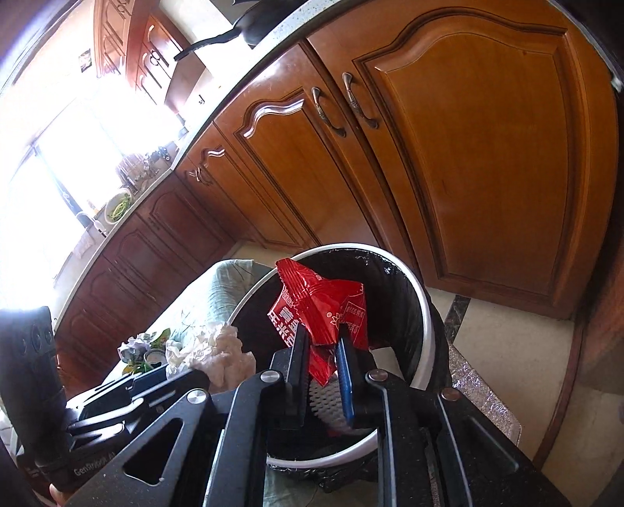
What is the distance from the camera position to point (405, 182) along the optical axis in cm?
41.7

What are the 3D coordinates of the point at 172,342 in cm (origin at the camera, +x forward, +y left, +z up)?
(32.1, 23.2, -12.0)

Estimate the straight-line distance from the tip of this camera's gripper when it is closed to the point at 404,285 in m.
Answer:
0.087

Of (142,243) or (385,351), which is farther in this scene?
(142,243)

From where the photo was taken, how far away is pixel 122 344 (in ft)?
0.864

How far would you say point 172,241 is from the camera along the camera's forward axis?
4.423 ft

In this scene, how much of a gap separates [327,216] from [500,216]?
0.469m

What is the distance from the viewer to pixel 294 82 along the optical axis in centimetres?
34.7

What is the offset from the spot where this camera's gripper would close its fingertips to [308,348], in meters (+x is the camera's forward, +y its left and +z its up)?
(-0.033, 0.005, 0.003)

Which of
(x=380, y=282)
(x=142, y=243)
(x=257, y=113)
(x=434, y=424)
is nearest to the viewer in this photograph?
(x=434, y=424)

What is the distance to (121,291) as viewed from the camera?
115.9 centimetres

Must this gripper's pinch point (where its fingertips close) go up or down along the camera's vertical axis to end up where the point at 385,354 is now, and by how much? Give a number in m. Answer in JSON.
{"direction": "down", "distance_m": 0.050}

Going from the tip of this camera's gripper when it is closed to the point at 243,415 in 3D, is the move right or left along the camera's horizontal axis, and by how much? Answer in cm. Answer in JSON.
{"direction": "left", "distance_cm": 2.2}

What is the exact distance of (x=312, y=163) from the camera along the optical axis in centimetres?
53.2

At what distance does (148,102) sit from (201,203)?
1.126m

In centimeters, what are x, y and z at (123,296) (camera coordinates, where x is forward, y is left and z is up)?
(117.3, 125.1, -18.7)

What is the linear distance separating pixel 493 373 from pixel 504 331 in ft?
0.364

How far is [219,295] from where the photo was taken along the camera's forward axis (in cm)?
35.8

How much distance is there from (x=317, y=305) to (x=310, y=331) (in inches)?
0.54

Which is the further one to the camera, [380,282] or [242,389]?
[380,282]

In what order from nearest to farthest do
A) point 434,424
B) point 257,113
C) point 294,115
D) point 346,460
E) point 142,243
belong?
point 434,424
point 346,460
point 294,115
point 257,113
point 142,243

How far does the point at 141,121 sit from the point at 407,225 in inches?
90.93

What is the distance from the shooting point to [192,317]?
35.6 centimetres

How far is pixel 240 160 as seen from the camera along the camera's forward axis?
709 mm

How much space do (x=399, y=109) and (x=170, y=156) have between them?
72.06 inches

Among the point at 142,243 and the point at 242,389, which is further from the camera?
the point at 142,243

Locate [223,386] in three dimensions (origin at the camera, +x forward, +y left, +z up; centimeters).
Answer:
(13.5, 6.1, -7.8)
